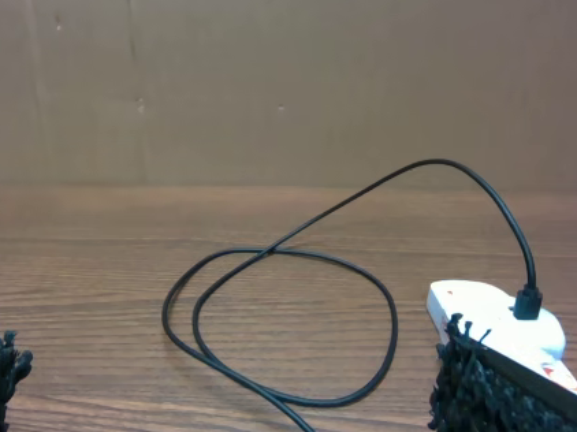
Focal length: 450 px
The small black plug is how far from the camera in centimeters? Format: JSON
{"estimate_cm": 28.7}
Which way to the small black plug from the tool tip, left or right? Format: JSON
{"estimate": "right"}
